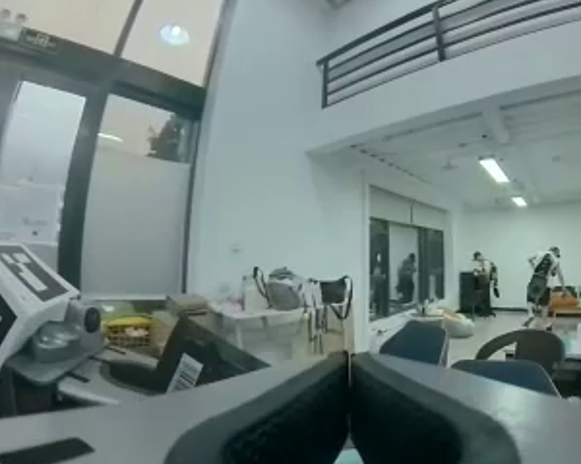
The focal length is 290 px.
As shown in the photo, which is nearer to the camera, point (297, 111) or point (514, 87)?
point (514, 87)

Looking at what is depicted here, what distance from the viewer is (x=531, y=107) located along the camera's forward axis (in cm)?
222.5

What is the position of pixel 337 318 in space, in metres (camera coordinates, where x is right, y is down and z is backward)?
(0.441, 0.838, -2.763)

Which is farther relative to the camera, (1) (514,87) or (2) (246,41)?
(2) (246,41)

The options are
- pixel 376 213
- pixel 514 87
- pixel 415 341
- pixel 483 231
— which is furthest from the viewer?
pixel 483 231

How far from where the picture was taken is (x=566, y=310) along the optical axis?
4.516m

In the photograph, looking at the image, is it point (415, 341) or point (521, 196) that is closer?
point (415, 341)

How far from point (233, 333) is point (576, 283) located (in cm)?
764.6

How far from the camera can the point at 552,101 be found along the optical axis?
2040mm

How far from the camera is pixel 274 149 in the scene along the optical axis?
3348 mm

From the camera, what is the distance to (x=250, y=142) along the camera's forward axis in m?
3.164

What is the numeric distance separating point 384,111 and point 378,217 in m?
2.622

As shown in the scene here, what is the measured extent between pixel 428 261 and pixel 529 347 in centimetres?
517.4

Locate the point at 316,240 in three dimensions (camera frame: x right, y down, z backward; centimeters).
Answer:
(33.1, 11.5, -375.7)

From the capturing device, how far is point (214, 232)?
114.86 inches

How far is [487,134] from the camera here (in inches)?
117.97

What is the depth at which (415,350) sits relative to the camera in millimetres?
1350

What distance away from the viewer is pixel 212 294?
289.3 cm

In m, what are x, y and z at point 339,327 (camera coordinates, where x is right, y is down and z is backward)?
(0.461, 0.940, -2.774)

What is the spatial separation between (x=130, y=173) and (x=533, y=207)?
321.67 inches

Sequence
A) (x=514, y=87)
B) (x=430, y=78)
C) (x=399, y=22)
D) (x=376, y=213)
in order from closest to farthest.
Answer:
(x=514, y=87) → (x=430, y=78) → (x=399, y=22) → (x=376, y=213)

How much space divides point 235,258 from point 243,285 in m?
0.580

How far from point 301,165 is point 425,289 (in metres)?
4.441
